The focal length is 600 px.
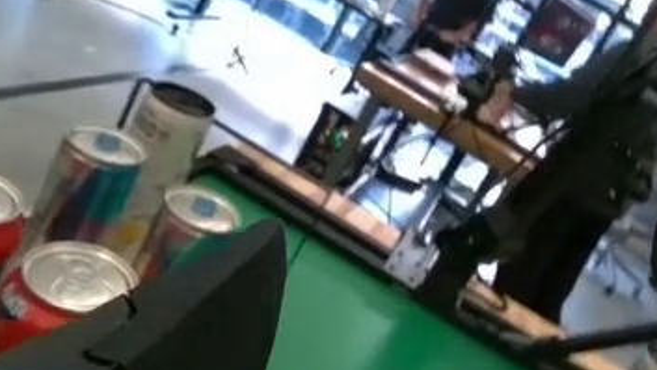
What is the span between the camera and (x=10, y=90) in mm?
2711

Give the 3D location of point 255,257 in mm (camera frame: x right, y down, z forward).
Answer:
(-10, 11, 93)

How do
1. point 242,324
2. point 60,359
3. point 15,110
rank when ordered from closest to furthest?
point 60,359, point 242,324, point 15,110

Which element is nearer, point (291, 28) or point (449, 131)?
point (449, 131)

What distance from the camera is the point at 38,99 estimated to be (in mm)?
2753

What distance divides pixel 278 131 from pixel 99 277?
10.954ft

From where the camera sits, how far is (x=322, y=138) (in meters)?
3.120

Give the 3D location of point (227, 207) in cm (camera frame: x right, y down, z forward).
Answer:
(-6.8, 1.5, 43.6)

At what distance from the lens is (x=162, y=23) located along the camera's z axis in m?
4.519

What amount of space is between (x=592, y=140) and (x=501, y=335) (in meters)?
0.312

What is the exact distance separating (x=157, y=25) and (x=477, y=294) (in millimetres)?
4117

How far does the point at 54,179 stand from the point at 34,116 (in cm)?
242.0

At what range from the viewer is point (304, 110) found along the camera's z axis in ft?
13.760

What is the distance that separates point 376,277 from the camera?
0.854 metres

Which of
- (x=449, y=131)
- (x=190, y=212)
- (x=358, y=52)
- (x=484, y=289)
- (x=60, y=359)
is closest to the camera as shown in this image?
(x=60, y=359)

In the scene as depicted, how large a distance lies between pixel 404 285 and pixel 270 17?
407.5 cm

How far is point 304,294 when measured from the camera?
2.443 ft

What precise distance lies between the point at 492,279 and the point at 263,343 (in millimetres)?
731

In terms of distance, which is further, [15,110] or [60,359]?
[15,110]

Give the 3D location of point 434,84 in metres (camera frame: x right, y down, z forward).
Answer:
(0.431, -0.406, 2.381)

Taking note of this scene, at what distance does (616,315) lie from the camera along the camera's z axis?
3.674m

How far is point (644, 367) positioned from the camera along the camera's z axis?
0.637 metres

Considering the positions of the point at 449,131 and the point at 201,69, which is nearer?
the point at 449,131
